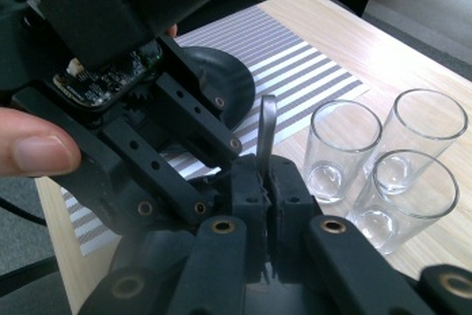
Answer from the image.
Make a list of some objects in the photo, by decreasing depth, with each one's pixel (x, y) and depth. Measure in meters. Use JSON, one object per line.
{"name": "striped placemat", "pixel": [281, 64], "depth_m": 0.485}
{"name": "clear drinking glass", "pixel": [342, 137], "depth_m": 0.322}
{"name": "clear drinking glass", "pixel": [427, 121], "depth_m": 0.305}
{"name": "clear drinking glass", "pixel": [392, 207], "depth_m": 0.223}

